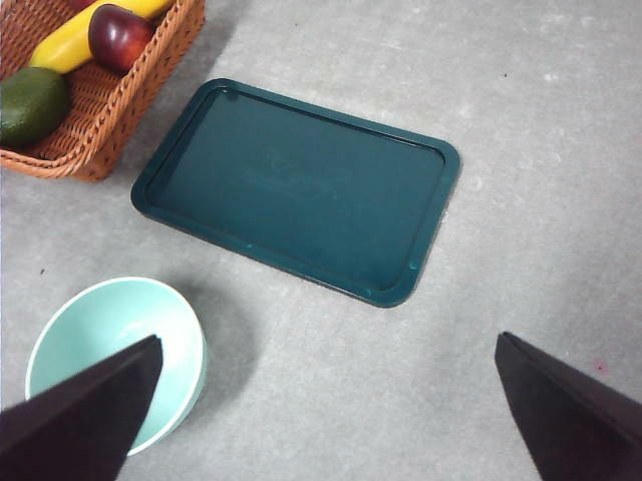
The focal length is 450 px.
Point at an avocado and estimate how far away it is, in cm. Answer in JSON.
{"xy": [34, 95], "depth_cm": 42.5}
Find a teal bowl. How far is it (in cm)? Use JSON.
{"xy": [118, 311], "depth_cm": 35.1}
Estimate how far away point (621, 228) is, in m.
0.37
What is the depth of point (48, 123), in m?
0.44
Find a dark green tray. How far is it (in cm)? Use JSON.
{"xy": [328, 195], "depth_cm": 40.2}
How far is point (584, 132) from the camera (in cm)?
40.6
